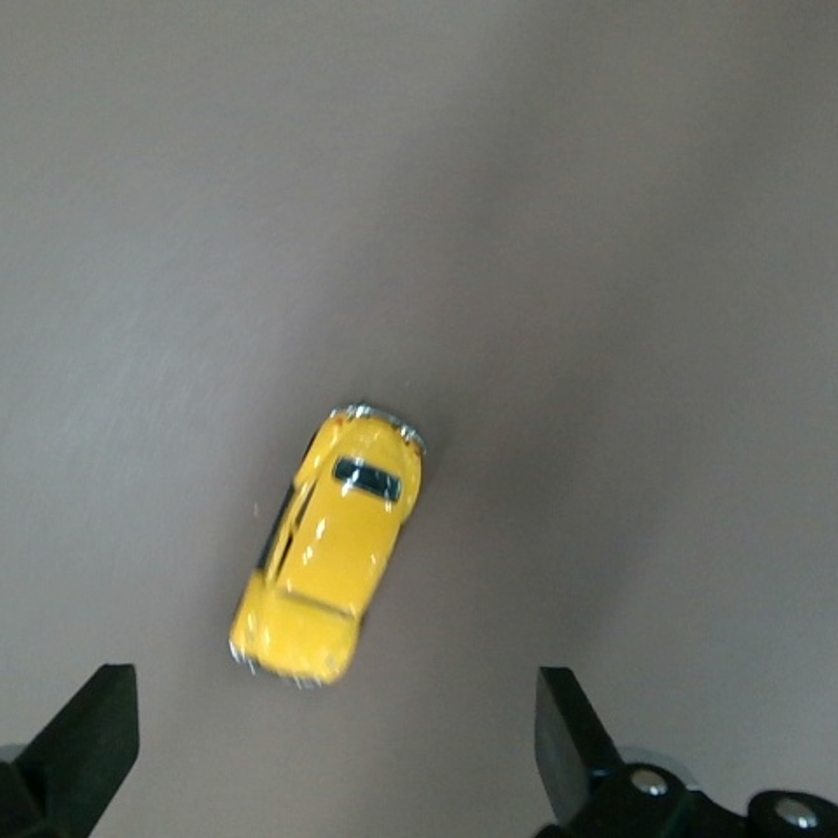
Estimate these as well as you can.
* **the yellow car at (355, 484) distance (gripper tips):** 0.087 m
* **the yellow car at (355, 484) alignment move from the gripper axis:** 0.001 m to the right and 0.035 m up
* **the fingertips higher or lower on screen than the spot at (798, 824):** higher
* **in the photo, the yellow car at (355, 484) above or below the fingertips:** above
